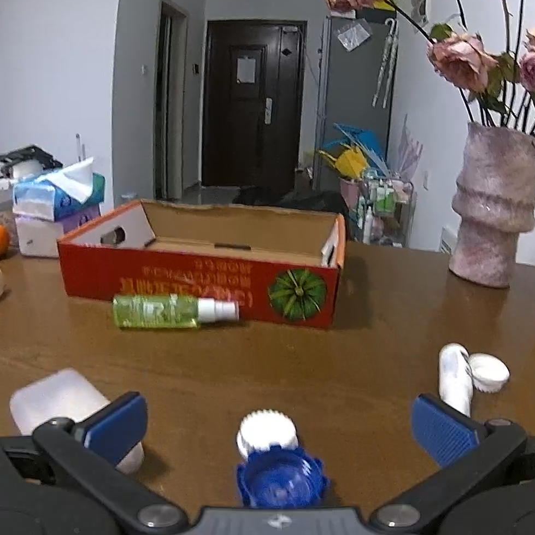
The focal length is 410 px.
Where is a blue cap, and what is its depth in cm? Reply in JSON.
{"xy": [282, 480], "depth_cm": 22.8}
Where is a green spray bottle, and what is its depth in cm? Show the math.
Location: (170, 311)
Opposite edges: (112, 311), (239, 311)
Size in pixels = 239 - 112 = 127 px
True size: about 13.3 cm
Depth = focal length * true size / size in pixels = 410 * 13.3 / 127 = 42.9 cm
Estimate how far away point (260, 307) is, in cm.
42.7
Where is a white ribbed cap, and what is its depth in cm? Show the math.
Location: (267, 435)
Opposite edges: (236, 438), (294, 425)
Size in pixels = sqrt((294 - 236)^2 + (438 - 425)^2) = 59 px
True size: about 4.0 cm
Depth = focal length * true size / size in pixels = 410 * 4.0 / 59 = 27.8 cm
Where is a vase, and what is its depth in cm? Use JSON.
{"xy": [495, 212], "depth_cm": 51.5}
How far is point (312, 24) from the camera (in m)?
3.94
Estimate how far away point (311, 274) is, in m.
0.40
